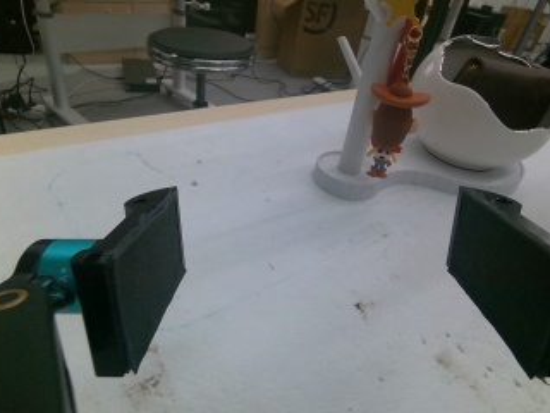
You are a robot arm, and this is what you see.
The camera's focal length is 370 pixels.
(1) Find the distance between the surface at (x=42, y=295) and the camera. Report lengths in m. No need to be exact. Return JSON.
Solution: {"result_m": 0.06}
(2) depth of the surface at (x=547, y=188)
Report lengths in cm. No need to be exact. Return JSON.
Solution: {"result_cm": 38}
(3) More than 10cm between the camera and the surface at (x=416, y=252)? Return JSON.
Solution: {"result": true}
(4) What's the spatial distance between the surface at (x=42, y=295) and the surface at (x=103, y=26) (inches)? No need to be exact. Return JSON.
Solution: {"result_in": 72}
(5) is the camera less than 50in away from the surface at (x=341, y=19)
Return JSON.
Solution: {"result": false}
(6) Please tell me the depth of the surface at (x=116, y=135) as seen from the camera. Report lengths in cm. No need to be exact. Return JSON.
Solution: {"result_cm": 34}
